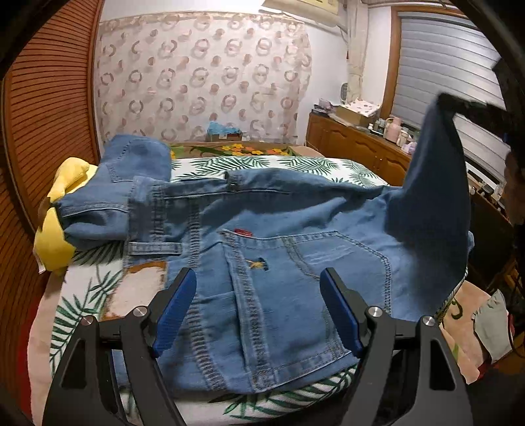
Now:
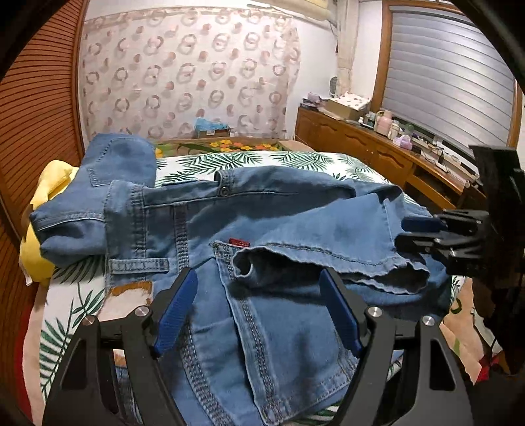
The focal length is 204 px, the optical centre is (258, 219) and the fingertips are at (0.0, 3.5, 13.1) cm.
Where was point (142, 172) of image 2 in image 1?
[158, 172]
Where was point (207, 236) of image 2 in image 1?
[216, 225]
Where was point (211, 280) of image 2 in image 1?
[218, 260]
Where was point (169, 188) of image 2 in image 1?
[186, 183]
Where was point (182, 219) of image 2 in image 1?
[196, 210]
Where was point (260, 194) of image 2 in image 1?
[263, 192]
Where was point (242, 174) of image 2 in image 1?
[248, 174]
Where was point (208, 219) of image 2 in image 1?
[218, 211]
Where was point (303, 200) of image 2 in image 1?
[302, 199]
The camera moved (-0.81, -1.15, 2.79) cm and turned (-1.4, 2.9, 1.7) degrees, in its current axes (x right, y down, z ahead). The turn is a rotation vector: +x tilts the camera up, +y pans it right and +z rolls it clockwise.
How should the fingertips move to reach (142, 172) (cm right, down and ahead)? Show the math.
Same point in image 1: (158, 172)
Lens distortion: too large to triangulate
Depth ≈ 25.9 cm
Right of the camera ≈ -17.0 cm
Down from the camera ≈ -6.9 cm
From the fingertips = (right, down, depth) − fingertips = (-17.0, -6.9, 25.9) − (0.0, 3.5, 13.1) = (-17.0, -10.4, 12.8) cm
Between the fingers? no
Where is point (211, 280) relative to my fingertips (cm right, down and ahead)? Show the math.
Same point in image 1: (218, 260)
Lens distortion: too large to triangulate
Depth ≈ 14.3 cm
Right of the camera ≈ -3.4 cm
Down from the camera ≈ 4.5 cm
From the fingertips = (right, down, depth) − fingertips = (-3.4, 4.5, 14.3) − (0.0, 3.5, 13.1) = (-3.4, 1.0, 1.2) cm
Between the fingers? maybe
